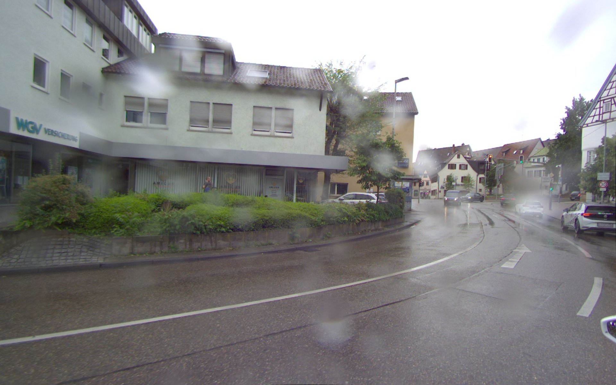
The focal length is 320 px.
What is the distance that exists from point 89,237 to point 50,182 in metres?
1.44

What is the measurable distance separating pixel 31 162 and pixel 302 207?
1066 centimetres

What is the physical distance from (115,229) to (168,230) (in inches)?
46.3

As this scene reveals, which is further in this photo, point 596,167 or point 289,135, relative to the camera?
point 596,167

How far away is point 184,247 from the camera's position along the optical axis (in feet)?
26.8

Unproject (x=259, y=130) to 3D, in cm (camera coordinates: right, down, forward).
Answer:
(-273, -333, 1694)

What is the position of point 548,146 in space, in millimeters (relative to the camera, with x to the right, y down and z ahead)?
(47253, -9307, 62806)

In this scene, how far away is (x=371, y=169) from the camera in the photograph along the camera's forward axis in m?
14.3

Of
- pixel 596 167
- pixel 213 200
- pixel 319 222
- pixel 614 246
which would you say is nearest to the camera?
pixel 213 200

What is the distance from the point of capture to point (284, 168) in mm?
17170

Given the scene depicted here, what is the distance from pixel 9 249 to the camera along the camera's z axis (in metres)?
6.49

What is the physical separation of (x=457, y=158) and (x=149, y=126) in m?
74.7

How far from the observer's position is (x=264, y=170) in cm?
1770

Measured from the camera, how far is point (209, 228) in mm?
8601

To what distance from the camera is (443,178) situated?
64633mm

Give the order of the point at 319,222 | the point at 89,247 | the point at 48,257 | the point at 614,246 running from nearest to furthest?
the point at 48,257
the point at 89,247
the point at 319,222
the point at 614,246

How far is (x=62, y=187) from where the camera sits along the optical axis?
24.4ft

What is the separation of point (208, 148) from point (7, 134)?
23.9 ft

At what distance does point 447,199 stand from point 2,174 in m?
41.3

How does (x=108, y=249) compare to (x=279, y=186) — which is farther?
(x=279, y=186)

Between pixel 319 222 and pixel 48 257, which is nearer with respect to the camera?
pixel 48 257

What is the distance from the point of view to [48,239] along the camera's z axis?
6859 mm

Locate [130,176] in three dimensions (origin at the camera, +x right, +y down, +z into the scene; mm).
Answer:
(-9298, -889, 16292)
